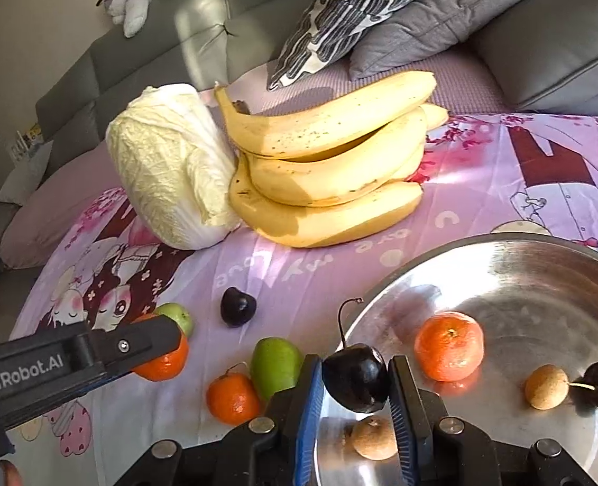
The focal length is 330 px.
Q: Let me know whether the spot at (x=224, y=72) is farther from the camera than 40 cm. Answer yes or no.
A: yes
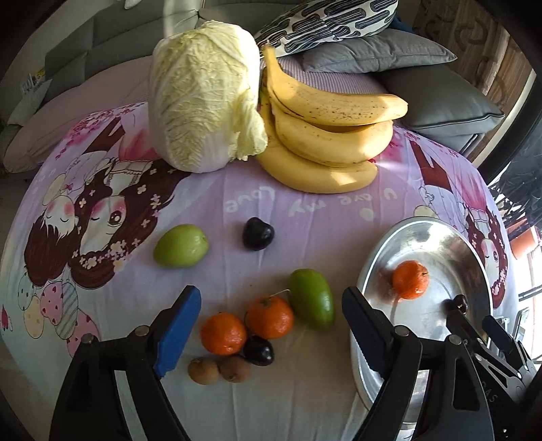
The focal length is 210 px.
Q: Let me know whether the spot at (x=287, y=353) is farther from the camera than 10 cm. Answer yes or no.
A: yes
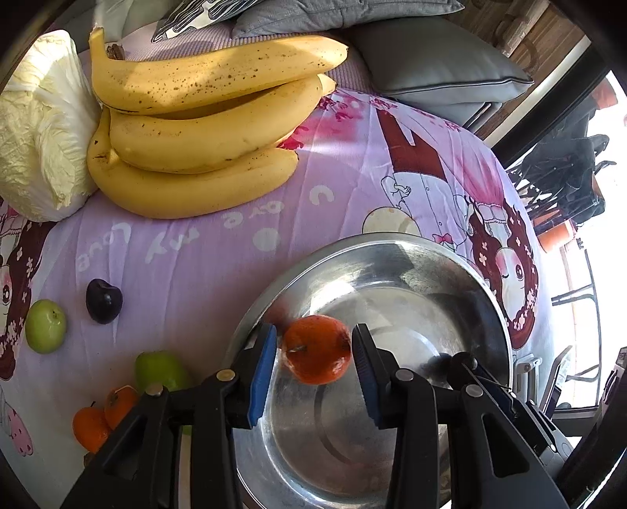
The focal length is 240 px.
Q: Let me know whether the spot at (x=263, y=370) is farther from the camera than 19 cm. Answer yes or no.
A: no
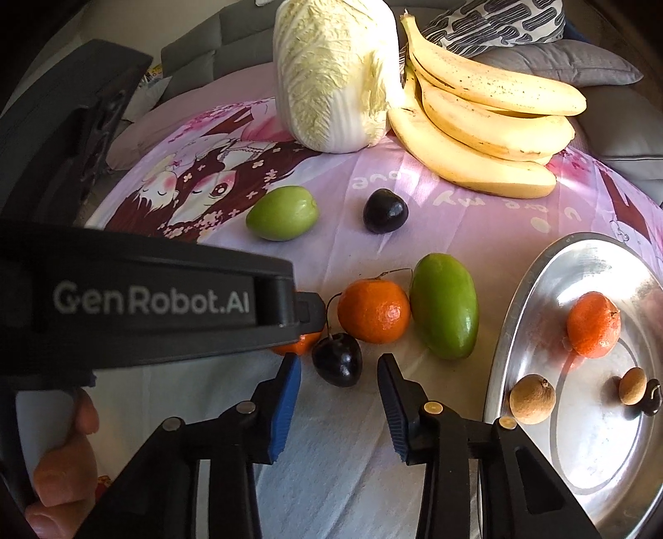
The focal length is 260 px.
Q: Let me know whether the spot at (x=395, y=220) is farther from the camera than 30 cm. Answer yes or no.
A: no
